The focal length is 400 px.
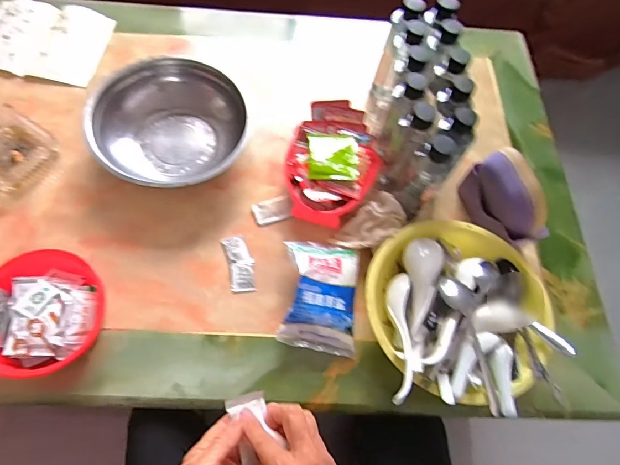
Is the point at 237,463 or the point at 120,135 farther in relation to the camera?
the point at 120,135

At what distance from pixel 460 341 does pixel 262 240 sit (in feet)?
1.04

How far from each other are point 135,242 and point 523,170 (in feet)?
1.92

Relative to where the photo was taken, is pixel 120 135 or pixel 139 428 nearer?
pixel 139 428

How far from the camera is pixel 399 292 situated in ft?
1.84

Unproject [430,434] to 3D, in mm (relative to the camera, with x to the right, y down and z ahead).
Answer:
(163, 277, 540)

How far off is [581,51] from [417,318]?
133.1 centimetres

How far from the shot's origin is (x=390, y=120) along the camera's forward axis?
2.043 feet

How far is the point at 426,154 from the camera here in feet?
1.82

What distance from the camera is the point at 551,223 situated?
0.73m

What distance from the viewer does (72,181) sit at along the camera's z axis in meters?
0.64

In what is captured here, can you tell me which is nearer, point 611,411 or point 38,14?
point 611,411

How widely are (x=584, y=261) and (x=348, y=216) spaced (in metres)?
0.38

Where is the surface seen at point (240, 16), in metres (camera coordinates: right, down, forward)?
(-0.165, -0.500, 0.956)

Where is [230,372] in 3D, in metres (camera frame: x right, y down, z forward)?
(-0.112, 0.197, 0.540)

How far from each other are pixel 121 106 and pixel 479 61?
720 mm

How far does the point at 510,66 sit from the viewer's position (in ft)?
2.81

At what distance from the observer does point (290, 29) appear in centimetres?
92.1

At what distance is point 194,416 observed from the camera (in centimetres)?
55.1

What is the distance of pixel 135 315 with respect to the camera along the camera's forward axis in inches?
21.75

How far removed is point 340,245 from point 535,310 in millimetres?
282

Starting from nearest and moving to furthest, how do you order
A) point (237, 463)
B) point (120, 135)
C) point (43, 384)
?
1. point (237, 463)
2. point (43, 384)
3. point (120, 135)

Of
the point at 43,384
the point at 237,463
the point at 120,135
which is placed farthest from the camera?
the point at 120,135
